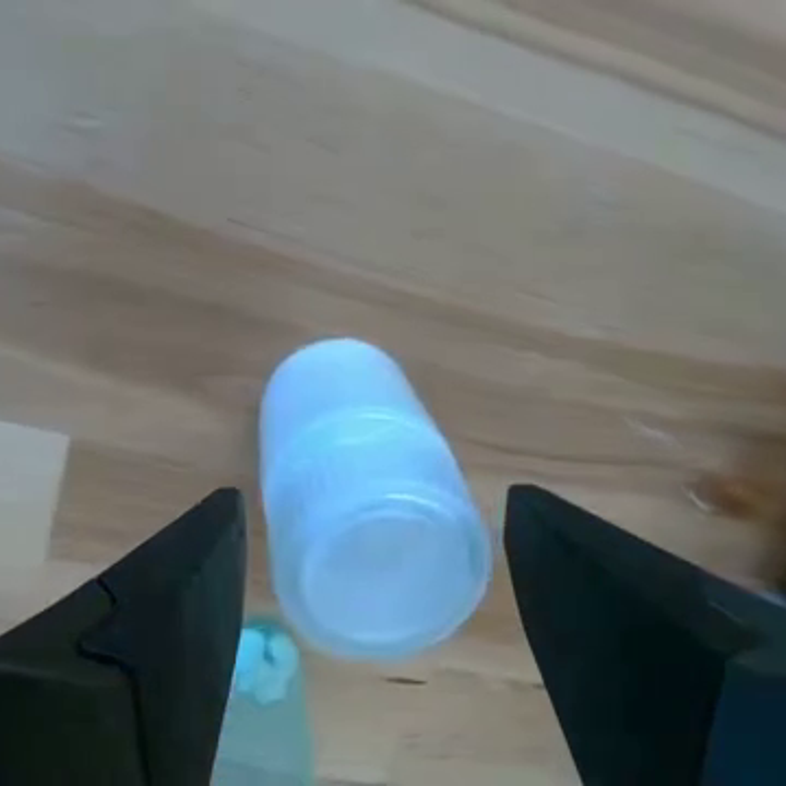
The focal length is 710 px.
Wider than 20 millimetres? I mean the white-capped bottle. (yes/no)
yes
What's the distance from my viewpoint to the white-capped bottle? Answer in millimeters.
98 millimetres
